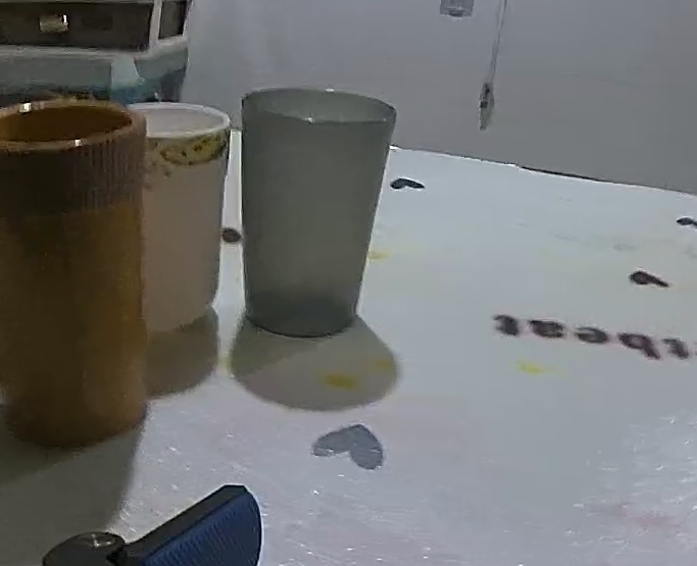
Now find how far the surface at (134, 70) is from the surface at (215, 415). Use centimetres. 89.9
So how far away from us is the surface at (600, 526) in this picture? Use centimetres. 25.9
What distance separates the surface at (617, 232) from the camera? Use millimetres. 565
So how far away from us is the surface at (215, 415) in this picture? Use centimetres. 30.8
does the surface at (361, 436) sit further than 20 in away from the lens no
